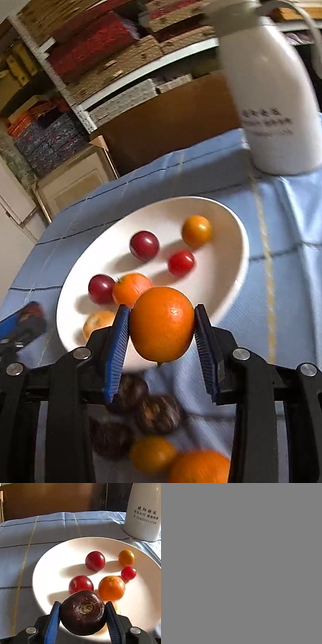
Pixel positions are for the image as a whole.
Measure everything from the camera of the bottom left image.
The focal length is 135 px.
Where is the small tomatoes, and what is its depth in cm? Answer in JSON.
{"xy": [94, 560], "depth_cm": 26.2}
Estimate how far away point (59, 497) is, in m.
0.976
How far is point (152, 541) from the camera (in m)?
0.419
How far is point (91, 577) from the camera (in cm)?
26.8
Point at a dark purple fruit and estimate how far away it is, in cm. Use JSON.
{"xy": [82, 615], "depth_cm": 10.5}
